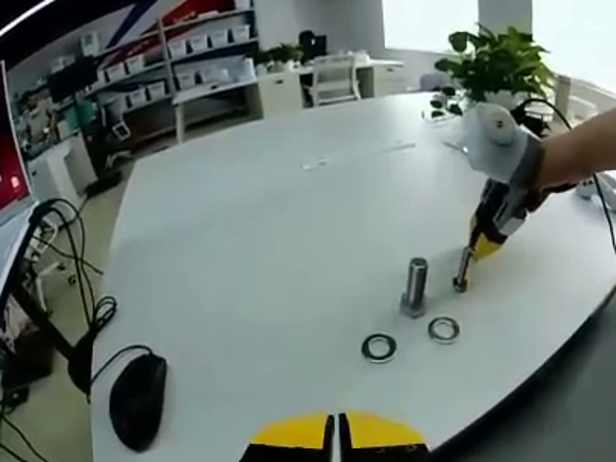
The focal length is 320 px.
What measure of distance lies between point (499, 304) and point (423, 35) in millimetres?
4003

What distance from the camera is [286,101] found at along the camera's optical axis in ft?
9.88

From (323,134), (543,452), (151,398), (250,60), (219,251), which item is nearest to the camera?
(543,452)

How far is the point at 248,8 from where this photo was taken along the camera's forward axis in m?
4.45

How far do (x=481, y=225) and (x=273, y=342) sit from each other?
0.30 m

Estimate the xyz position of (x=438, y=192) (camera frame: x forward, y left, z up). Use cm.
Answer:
(56.0, -24.0, 7.6)

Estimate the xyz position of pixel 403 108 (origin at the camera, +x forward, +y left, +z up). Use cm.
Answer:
(111.8, -35.0, 47.0)

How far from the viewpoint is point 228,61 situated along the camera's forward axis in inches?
188.31

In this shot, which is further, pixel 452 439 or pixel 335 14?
pixel 335 14

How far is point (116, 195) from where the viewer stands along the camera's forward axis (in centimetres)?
322.6

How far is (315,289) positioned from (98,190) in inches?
164.17

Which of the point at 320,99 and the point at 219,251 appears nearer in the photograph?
the point at 219,251

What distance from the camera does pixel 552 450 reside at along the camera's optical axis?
177 mm

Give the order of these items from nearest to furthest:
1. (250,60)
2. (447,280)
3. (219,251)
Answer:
(447,280) → (219,251) → (250,60)

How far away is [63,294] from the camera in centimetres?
185.1

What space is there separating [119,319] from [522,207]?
54.7 centimetres

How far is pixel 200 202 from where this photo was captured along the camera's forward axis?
25.72 inches

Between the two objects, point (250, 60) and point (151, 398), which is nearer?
point (151, 398)

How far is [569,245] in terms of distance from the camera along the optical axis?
389mm

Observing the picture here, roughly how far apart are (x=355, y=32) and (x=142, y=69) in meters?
3.52

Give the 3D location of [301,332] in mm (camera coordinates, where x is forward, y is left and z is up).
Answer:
(342, 7, -111)

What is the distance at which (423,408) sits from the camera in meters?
0.24

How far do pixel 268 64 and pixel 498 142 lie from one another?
12.017 feet
